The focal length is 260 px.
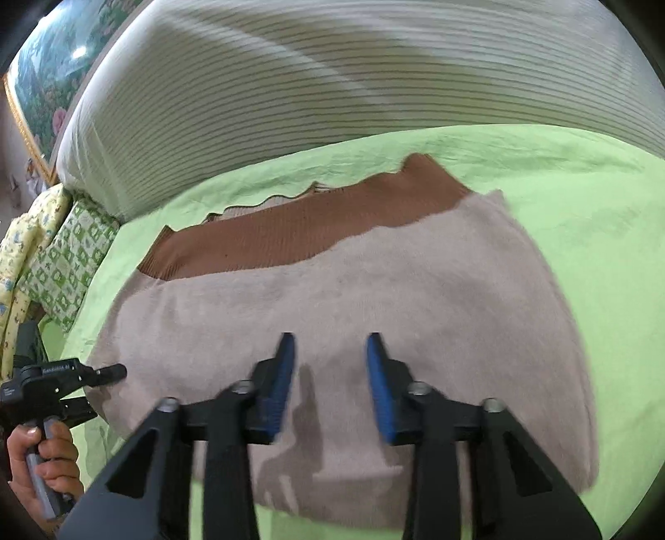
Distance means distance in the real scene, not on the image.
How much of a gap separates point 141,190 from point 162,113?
7.21 inches

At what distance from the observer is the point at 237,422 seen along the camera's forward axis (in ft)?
0.211

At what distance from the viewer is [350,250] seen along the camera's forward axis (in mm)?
186

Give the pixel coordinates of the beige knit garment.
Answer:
(353,332)

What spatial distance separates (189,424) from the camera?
65mm

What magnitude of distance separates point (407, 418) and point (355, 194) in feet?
0.631

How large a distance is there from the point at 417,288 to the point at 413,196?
8.9 cm

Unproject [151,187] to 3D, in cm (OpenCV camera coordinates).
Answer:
(-32.7, -16.5, 36.1)

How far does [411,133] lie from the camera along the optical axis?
0.244m

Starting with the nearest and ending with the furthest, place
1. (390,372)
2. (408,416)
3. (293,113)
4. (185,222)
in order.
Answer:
(408,416)
(390,372)
(293,113)
(185,222)

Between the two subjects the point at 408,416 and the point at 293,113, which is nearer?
the point at 408,416

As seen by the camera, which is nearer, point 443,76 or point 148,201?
point 443,76

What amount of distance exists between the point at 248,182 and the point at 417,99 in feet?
0.746

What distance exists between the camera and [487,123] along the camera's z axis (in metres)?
0.213

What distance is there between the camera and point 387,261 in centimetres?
17.0

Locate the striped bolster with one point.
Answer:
(333, 83)

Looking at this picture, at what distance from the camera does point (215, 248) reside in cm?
24.6

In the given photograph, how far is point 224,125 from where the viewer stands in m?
0.269

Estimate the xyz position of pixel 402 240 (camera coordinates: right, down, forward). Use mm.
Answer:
(51, -27, 176)
